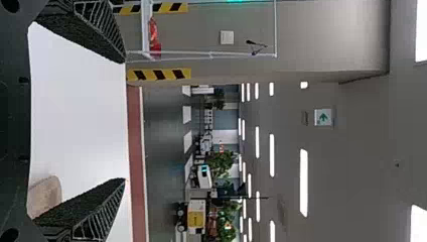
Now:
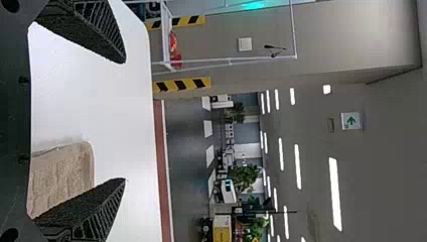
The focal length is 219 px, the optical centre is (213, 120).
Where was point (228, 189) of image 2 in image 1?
[204, 174]
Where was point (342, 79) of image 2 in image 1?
[318, 78]
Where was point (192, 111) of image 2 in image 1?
[171, 97]
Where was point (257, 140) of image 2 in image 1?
[235, 127]
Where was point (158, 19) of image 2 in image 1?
[138, 3]
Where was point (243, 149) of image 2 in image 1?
[221, 135]
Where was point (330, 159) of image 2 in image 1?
[302, 151]
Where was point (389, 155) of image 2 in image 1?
[353, 152]
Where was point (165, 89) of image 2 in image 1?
[143, 78]
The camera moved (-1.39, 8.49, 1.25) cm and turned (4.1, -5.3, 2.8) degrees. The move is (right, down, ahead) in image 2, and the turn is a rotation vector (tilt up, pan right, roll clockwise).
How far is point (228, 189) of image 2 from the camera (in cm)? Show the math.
Same point in image 1: (204, 174)
Lens distortion: small
Without the rotation = (204, 174) rotated by (-4.1, 5.3, -2.8) degrees = (227, 191)
Disparity in y = 191 - 189 = 2 px, too small to triangulate
Depth: about 746.0 cm
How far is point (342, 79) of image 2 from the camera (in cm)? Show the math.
Same point in image 1: (318, 78)
Lens distortion: small
Without the rotation = (318, 78) rotated by (-4.1, 5.3, -2.8) degrees = (341, 87)
Disparity in y = 87 - 79 = 8 px, too small to triangulate
Depth: about 235.7 cm
